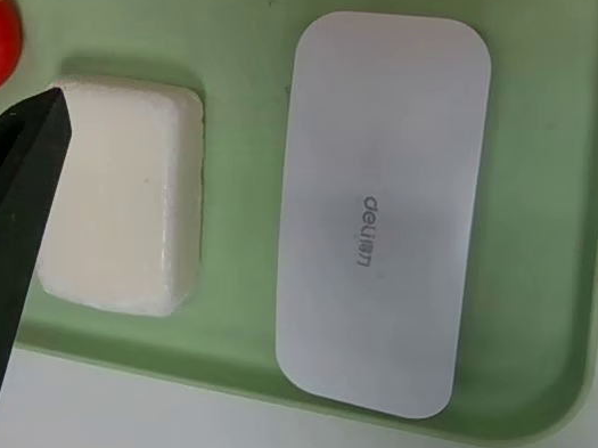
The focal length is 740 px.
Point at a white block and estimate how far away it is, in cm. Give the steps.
Pixel: (121, 239)
Endpoints: (112, 310), (137, 81)
Size in the image = sqrt((137 - 112)^2 + (310 - 81)^2) = 230 px
Actual size ≈ 8.5 cm
Depth = focal length * actual size / size in the image = 740 * 8.5 / 230 = 27.3 cm
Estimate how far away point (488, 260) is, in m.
0.25
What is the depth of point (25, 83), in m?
0.31
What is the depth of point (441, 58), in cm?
22.2
